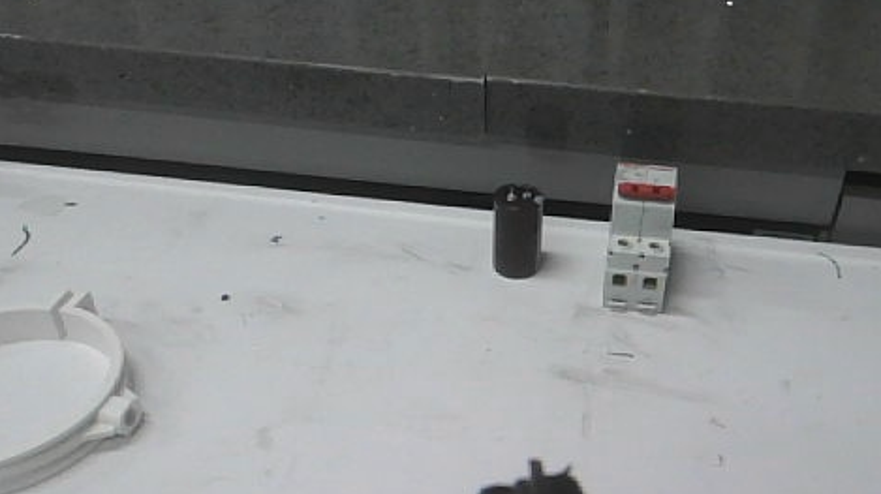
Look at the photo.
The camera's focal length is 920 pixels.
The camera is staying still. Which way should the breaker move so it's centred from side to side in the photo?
left
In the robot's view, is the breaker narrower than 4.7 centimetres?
yes
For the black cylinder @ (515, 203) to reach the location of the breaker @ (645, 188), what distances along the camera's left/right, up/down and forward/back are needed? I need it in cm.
right 7.1 centimetres, up 0.6 centimetres, back 2.5 centimetres
